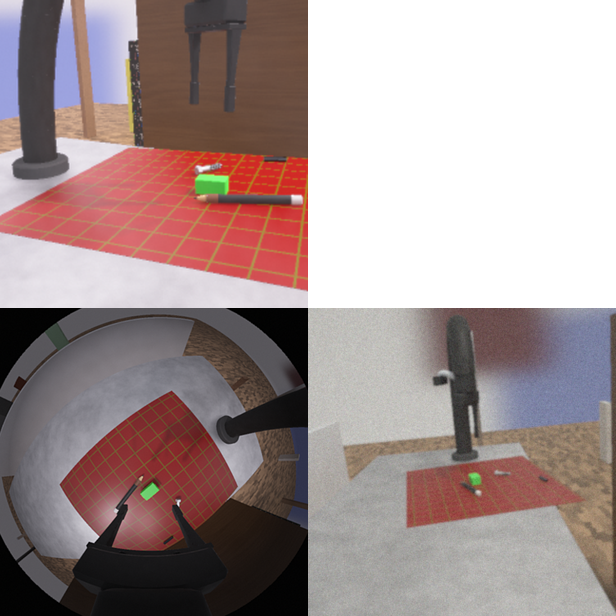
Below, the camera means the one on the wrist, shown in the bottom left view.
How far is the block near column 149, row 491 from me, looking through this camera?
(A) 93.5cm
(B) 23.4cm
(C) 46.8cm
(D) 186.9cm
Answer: B
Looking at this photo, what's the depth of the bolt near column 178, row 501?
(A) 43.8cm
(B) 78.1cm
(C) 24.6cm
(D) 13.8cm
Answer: C
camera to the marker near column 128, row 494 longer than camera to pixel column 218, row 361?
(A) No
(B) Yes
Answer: A
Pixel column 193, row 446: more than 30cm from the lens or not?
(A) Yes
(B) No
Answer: B
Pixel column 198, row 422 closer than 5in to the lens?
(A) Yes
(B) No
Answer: B
